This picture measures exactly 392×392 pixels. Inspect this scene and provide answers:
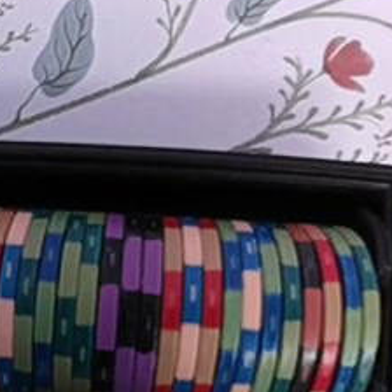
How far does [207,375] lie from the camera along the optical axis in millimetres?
100

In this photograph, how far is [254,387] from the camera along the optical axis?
0.101m

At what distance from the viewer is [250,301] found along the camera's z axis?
10.0cm

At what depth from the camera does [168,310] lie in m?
0.098

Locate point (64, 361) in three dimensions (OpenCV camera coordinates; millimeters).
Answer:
(-22, 28, 96)

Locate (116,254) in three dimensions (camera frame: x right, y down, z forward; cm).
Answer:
(-1.4, 1.0, 10.1)

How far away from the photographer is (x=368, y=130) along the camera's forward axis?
0.156 m

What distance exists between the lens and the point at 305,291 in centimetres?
10.2

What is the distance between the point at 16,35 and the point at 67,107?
2.5cm

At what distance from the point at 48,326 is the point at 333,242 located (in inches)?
2.12

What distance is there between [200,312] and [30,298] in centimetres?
2.8

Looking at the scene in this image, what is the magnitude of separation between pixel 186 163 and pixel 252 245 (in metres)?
0.021

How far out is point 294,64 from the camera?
15.7 cm

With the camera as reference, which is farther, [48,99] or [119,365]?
[48,99]

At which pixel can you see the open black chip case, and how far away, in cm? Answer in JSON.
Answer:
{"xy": [67, 156], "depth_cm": 11.2}

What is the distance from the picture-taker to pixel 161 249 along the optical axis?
0.104 meters

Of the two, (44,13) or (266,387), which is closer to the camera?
(266,387)
